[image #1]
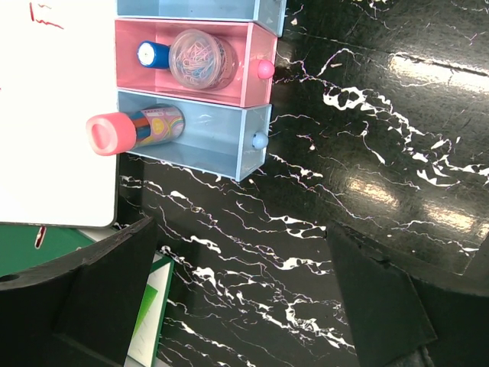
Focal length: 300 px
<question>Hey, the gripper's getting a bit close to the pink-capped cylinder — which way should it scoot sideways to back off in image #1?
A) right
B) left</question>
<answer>A) right</answer>
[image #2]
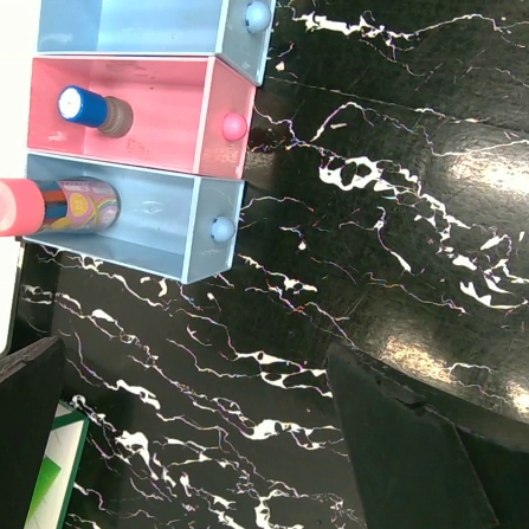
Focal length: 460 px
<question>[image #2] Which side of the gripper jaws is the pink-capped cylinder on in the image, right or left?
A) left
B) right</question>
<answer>A) left</answer>
